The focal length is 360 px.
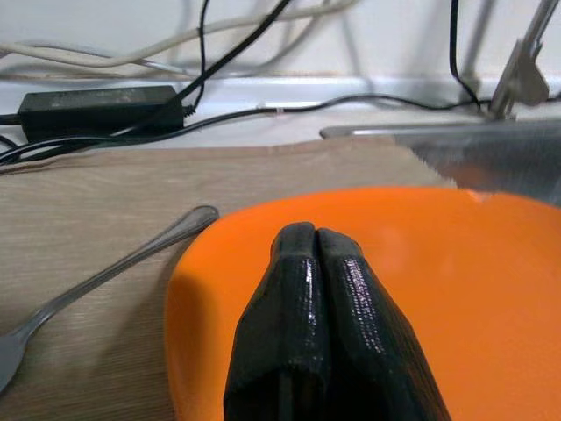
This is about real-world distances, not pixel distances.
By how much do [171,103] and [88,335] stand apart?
9.25 inches

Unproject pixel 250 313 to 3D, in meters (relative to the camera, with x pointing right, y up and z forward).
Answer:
(-0.007, -0.020, 0.071)

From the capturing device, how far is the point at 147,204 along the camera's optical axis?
234 millimetres

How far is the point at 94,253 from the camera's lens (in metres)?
0.193

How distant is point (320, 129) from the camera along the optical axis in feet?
1.251

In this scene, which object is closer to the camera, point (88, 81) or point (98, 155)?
point (98, 155)

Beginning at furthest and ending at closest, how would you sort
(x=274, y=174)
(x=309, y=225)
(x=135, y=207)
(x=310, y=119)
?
(x=310, y=119) → (x=274, y=174) → (x=135, y=207) → (x=309, y=225)

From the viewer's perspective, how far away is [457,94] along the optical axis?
0.478 meters

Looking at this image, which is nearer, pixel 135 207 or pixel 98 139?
pixel 135 207

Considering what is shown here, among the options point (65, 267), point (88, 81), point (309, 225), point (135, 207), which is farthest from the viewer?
point (88, 81)

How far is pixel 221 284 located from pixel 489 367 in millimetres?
121

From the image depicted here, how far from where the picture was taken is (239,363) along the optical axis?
6.3cm

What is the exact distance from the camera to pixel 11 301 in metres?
0.164

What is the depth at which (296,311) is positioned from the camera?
6.2cm

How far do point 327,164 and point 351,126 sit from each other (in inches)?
4.38

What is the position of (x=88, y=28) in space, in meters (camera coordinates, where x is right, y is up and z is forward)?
(-0.183, 0.171, 0.326)

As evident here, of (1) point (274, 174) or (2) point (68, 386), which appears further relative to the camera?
(1) point (274, 174)

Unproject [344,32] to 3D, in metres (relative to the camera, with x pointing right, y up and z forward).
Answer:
(0.069, 0.207, 0.407)

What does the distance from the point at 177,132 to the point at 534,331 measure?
0.309 m

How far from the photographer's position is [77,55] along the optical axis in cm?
32.7

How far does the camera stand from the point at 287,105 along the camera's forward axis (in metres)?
0.412

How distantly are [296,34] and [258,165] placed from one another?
189 mm

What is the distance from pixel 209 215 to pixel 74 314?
0.308ft
